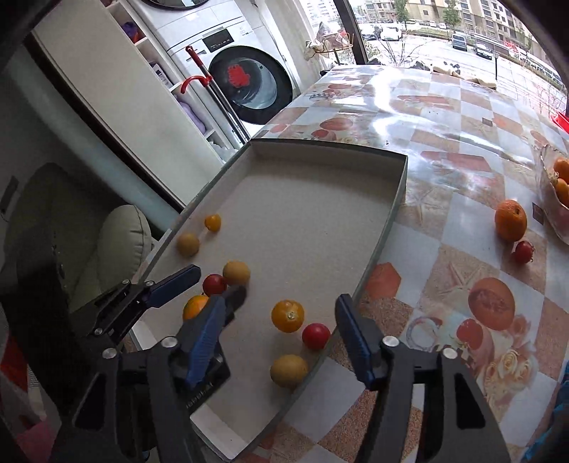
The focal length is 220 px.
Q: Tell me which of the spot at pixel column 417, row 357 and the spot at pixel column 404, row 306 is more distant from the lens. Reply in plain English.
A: Of the spot at pixel column 417, row 357 and the spot at pixel column 404, row 306, the one farther from the camera is the spot at pixel column 404, row 306.
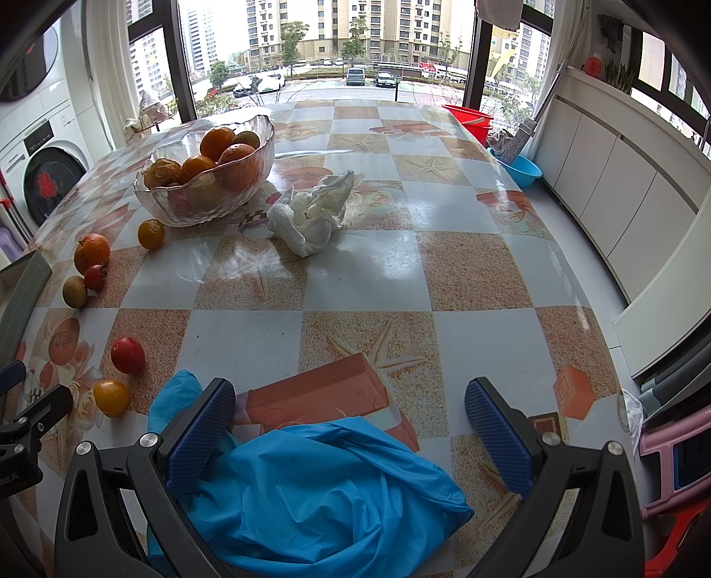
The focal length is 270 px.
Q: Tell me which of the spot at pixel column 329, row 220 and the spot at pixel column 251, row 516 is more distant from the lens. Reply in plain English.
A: Of the spot at pixel column 329, row 220 and the spot at pixel column 251, row 516, the one farther from the camera is the spot at pixel column 329, row 220.
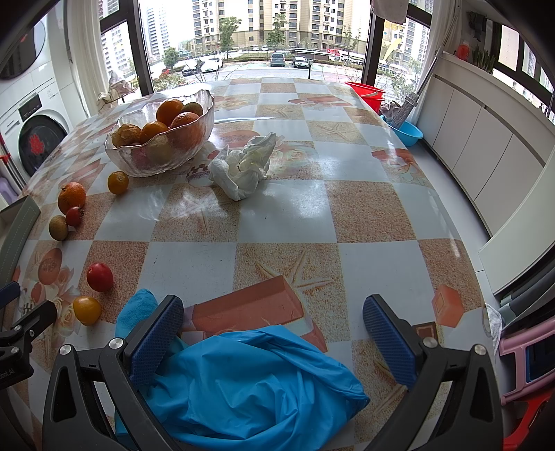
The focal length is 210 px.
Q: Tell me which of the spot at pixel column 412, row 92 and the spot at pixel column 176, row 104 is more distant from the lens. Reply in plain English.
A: Of the spot at pixel column 412, row 92 and the spot at pixel column 176, row 104, the one farther from the camera is the spot at pixel column 412, row 92.
